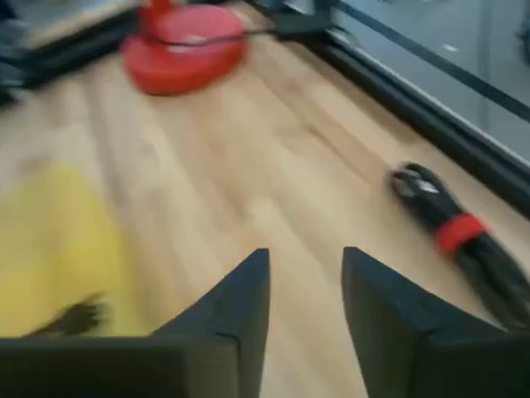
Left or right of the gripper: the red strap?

right

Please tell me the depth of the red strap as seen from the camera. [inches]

8.5 in

